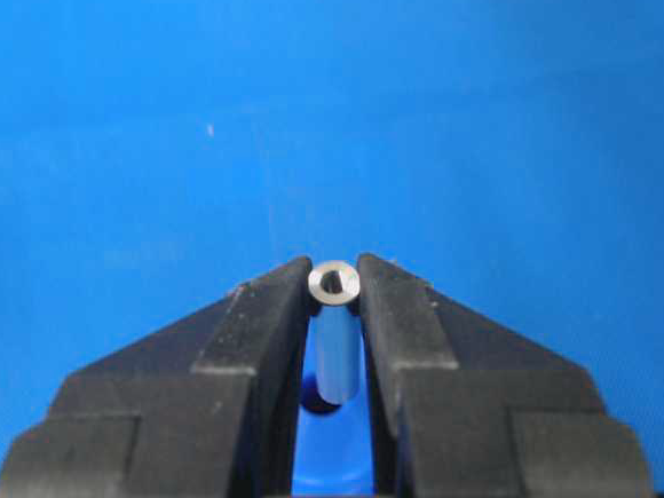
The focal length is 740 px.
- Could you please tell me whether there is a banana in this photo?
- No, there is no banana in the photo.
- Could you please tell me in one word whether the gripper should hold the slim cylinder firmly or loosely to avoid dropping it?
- Firmly
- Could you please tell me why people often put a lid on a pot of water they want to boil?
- A lid keeps the heat in, so the water boils sooner.
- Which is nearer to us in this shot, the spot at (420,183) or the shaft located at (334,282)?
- The shaft located at (334,282)
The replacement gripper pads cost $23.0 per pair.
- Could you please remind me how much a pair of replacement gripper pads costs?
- $23.0 per pair
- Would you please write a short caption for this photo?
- A dark two-fingered gripper holds a slim, shiny cylinder above a blue surface.
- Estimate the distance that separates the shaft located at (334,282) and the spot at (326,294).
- Approx. 0.2 inches
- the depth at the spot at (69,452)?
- Approx. 3.0 inches
